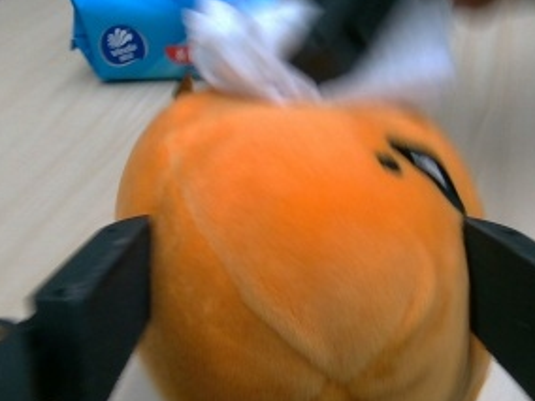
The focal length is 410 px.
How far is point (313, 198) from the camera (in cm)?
8.1
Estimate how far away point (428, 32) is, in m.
0.120
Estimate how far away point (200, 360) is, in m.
0.077
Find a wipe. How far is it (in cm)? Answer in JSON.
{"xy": [245, 36], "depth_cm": 10.7}
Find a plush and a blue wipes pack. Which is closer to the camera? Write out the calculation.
Plush: pixel (309, 341), depth ≈ 7.0 cm
Blue wipes pack: pixel (130, 36), depth ≈ 29.0 cm
Compare the depths: 7.0 < 29.0
Closer to the camera: plush
